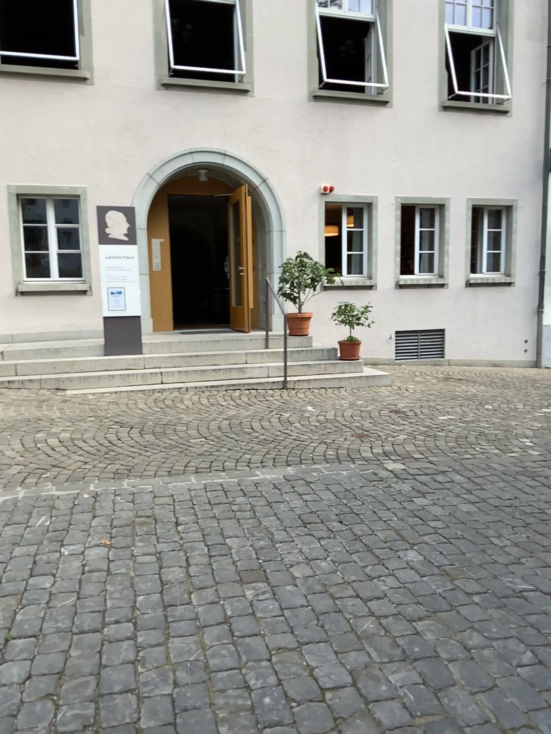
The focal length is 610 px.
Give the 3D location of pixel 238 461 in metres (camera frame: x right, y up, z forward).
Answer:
(-0.31, -0.79, 4.98)

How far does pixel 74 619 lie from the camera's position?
2516 mm

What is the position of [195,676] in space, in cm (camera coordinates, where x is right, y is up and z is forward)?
(-29, -110, 215)

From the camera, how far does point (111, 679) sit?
84.1 inches

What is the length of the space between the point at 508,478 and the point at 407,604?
7.54 ft

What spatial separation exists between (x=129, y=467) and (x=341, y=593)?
2.44 meters

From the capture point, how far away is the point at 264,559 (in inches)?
123

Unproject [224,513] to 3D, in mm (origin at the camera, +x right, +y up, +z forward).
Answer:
(-330, -929, 3807)

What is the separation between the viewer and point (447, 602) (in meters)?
2.70

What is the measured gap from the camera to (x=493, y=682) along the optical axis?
2152 millimetres

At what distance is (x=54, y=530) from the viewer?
3.47 m

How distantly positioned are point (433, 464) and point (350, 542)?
1.85 meters

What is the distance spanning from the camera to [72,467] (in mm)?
4664

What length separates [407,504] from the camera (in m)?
4.03

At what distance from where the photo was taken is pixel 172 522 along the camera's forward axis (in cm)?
363

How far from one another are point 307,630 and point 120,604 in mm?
818

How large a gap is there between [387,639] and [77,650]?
119cm
